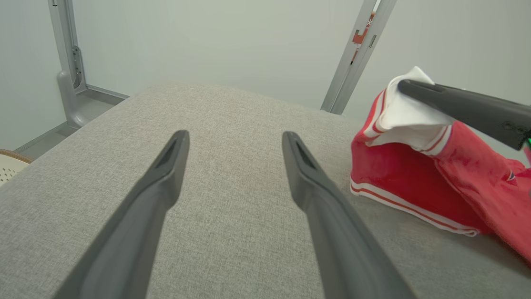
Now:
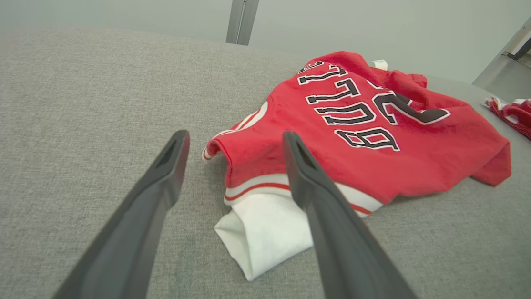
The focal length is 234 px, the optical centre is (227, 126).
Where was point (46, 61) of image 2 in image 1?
[208, 113]
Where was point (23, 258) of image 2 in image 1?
[214, 252]
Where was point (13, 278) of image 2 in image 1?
[208, 264]
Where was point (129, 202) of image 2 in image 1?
on the gripper
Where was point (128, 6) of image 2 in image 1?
[245, 69]
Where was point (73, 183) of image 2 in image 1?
[239, 208]
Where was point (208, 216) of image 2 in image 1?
hidden
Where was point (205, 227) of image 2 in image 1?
hidden
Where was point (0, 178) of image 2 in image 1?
[195, 193]
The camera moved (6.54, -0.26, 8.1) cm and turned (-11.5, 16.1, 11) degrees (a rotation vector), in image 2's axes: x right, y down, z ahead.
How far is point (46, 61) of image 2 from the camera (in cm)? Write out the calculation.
In image 1: (208, 113)
Lens distortion: small
Without the rotation = (208, 113) rotated by (11.5, -16.1, -11) degrees = (130, 73)
Shift in x = 130 − 46 = 84 px
Pixels from centre = 130 − 227 = -97 px
Depth = (focal length × move right − pixels from centre × move ahead) / shift = (234 × 6.54 − (-97) × 8.1) / 84 = (1530.36 − (-785.7)) / 84 = 2316.06 / 84 = 27.6 cm
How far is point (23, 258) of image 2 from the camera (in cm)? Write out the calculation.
In image 1: (214, 252)
Lens distortion: too large to triangulate
Estimated depth ≈ 12.8 cm
